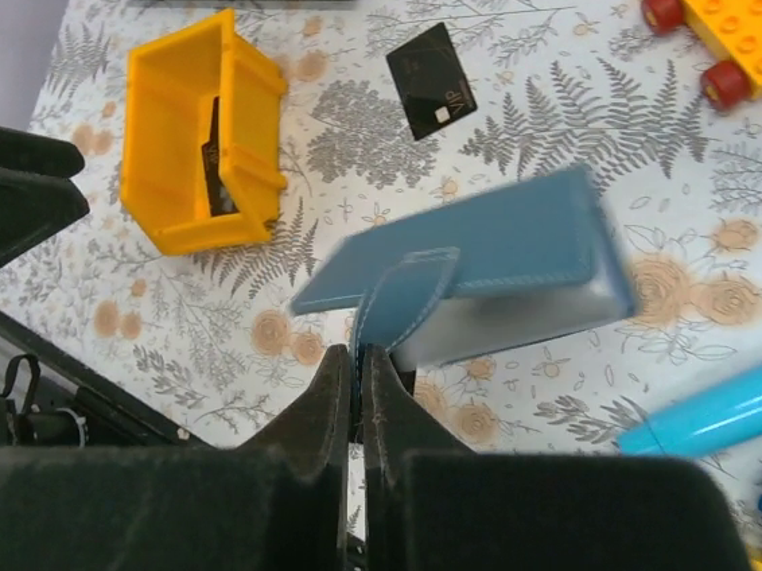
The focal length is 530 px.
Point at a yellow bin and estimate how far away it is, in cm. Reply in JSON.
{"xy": [203, 182], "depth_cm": 50.8}
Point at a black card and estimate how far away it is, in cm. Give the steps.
Location: (431, 81)
Endpoints: (398, 94), (462, 68)
Apparent span = √((462 - 398)² + (94 - 68)²) = 69 px
Physical span ≈ 5.3 cm
Depth = focal length × physical span / apparent span = 530 × 5.3 / 69 = 40.7 cm
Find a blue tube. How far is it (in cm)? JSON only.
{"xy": [750, 404], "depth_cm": 27.0}
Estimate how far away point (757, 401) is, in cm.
26.8
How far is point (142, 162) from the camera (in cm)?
45.7
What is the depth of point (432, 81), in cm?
41.2
